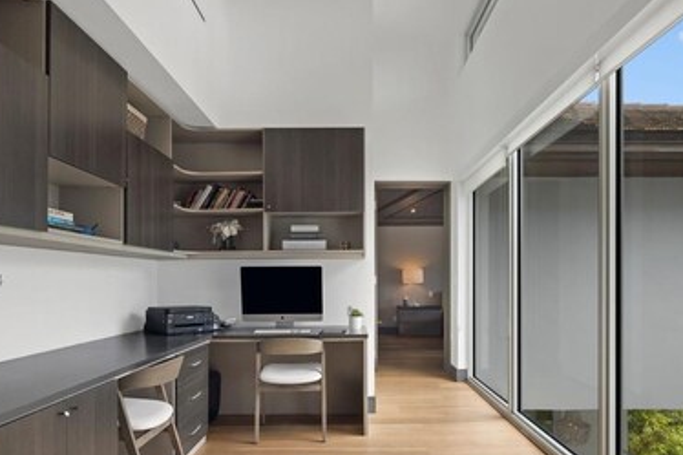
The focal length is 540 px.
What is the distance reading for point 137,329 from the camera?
4112 mm

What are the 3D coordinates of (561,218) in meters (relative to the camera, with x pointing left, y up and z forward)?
(-1.56, 0.05, 3.81)

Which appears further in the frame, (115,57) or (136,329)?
(136,329)

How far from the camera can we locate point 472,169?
6060mm

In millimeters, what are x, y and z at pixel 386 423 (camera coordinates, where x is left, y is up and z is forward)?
(-394, -1711, 4554)

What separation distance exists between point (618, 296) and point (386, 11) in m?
4.17

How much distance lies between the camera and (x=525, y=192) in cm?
462

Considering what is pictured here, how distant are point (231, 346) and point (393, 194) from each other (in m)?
5.05

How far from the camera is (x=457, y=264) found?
6.75 m

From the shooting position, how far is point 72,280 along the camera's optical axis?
3.16 m

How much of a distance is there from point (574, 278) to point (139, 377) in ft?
8.73

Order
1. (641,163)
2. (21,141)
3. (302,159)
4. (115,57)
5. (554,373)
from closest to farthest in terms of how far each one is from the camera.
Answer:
(21,141) → (641,163) → (115,57) → (554,373) → (302,159)

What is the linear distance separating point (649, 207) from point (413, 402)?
335 cm

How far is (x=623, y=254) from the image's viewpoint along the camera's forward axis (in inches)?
112

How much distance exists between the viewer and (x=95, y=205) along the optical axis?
3275mm

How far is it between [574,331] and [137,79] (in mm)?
3277

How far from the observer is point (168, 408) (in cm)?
287

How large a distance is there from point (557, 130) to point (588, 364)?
1.67m

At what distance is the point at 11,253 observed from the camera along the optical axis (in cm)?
263

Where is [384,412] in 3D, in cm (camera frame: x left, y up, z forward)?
(-41, -175, 495)

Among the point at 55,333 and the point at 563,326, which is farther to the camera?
the point at 563,326

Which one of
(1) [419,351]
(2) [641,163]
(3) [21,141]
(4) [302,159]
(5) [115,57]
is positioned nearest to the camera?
(3) [21,141]

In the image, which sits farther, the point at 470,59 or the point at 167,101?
the point at 470,59
